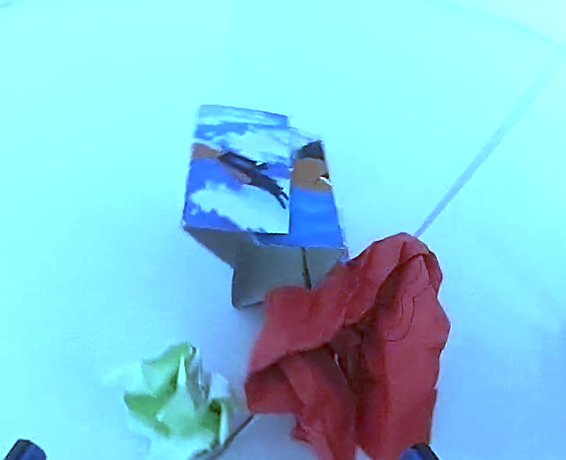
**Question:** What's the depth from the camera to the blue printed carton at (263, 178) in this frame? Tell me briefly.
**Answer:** Estimated at 0.147 metres.

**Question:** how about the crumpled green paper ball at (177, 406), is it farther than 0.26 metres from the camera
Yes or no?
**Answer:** no

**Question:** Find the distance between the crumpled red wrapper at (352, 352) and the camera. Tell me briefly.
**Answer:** Roughly 0.148 metres.

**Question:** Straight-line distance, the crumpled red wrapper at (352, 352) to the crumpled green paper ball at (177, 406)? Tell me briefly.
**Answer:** That's roughly 0.056 metres.

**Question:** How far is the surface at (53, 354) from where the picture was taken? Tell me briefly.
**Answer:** About 0.160 metres.

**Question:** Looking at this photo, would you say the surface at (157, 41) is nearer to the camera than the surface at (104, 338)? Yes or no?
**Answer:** no

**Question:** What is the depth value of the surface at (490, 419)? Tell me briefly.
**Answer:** I'd say 0.183 metres.

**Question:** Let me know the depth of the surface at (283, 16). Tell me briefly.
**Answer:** The camera is 0.298 metres from the surface at (283, 16).

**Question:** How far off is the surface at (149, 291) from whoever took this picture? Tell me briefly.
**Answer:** Maybe 0.181 metres.

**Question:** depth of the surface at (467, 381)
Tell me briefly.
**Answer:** The camera is 0.189 metres from the surface at (467, 381).

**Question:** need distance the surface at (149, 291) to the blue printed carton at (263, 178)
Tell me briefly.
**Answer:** Somewhere around 0.067 metres.

